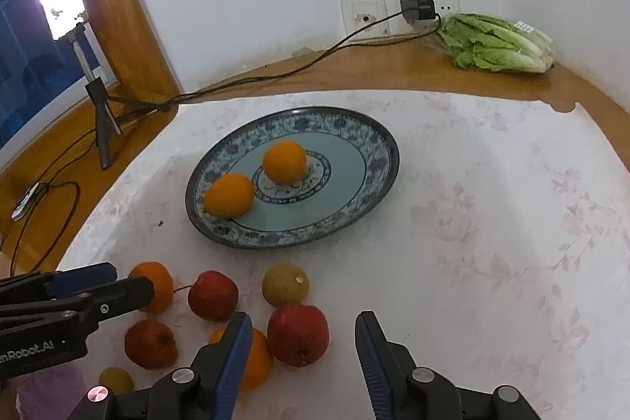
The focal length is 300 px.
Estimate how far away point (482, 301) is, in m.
0.148
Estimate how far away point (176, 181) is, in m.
0.284
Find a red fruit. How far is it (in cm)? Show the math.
Location: (298, 329)
Edges: (267, 335), (328, 335)
Size in the image = 328 − 267 = 61 px
Physical size ≈ 3.0 cm
Depth = focal length × physical size ÷ size in the image = 300 × 3.0 ÷ 61 = 14.8 cm
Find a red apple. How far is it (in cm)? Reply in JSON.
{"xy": [212, 298], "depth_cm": 16.0}
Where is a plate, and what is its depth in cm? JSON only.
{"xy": [351, 150], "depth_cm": 24.4}
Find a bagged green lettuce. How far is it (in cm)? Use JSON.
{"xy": [485, 42], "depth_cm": 31.0}
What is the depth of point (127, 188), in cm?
30.4
